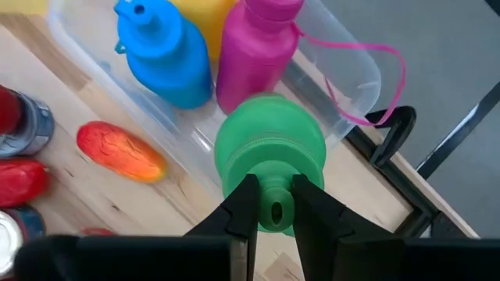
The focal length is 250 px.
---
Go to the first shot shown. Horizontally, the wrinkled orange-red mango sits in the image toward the left.
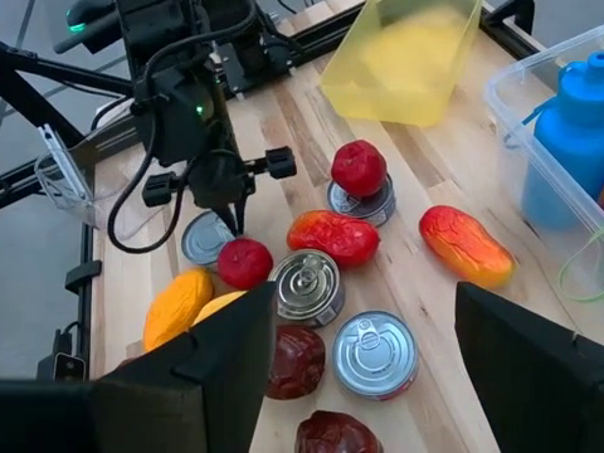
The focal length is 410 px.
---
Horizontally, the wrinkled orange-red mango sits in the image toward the right.
